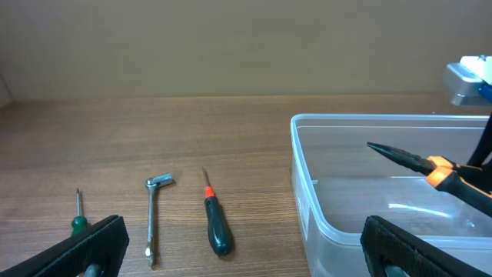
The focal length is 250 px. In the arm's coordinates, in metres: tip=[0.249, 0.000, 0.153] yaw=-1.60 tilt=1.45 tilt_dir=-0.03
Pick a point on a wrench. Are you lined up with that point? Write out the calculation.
Wrench: at (159, 181)
Spot straight below the gripper: below the picture
Offset right in the picture ≈ -0.122 m
Offset up in the picture ≈ 0.200 m
Picture right, in the arm's axes = (cos(yaw), sin(yaw)) = (cos(-1.60), sin(-1.60)) = (-0.029, -1.000)
Picture up, in the arm's axes = (-sin(yaw), cos(yaw)) = (1.000, -0.029)
Move = offset right × picture right + offset up × picture up = -0.122 × (-0.029, -1.000) + 0.200 × (1.000, -0.029) = (0.204, 0.116) m
Target = tip + move = (0.249, 0.000) + (0.204, 0.116) = (0.453, 0.116) m
Length of the move = √(0.204² + 0.116²) = 0.235 m
Lined up (within 0.02 m)? 0.235 ≥ 0.02, so no
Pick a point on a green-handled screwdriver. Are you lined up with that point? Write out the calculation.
Green-handled screwdriver: at (79, 222)
Spot straight below the gripper: below the picture
Offset right in the picture ≈ -0.192 m
Offset up in the picture ≈ 0.124 m
Picture right, in the arm's axes = (cos(yaw), sin(yaw)) = (cos(-1.60), sin(-1.60)) = (-0.029, -1.000)
Picture up, in the arm's axes = (-sin(yaw), cos(yaw)) = (1.000, -0.029)
Move = offset right × picture right + offset up × picture up = -0.192 × (-0.029, -1.000) + 0.124 × (1.000, -0.029) = (0.130, 0.188) m
Target = tip + move = (0.249, 0.000) + (0.130, 0.188) = (0.379, 0.188) m
Length of the move = √(0.130² + 0.188²) = 0.229 m
Lined up (within 0.02 m)? 0.229 ≥ 0.02, so no
